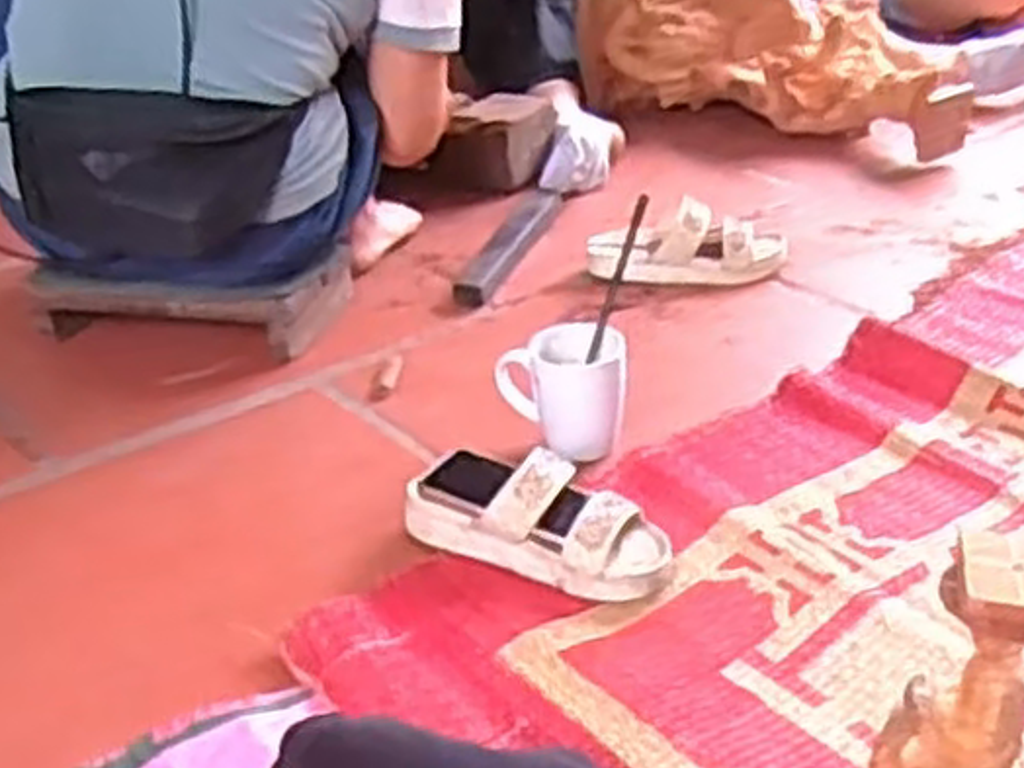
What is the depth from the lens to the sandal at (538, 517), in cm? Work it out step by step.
Edge pixels: (409, 482), (672, 571)
Real size across the line of sight: about 22.2 cm
Size in the image = sqrt((672 - 409)^2 + (571 - 482)^2) = 278 px
Focal length: about 1380 px
Distance = focal length * real size / size in the image = 1380 * 22.2 / 278 = 110.2 cm
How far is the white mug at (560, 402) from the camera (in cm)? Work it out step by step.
Edge pixels: (578, 321), (578, 465)
Real size across the line of sight: about 13.1 cm
Size in the image = 465 - 321 = 144 px
Distance = focal length * real size / size in the image = 1380 * 13.1 / 144 = 125.5 cm
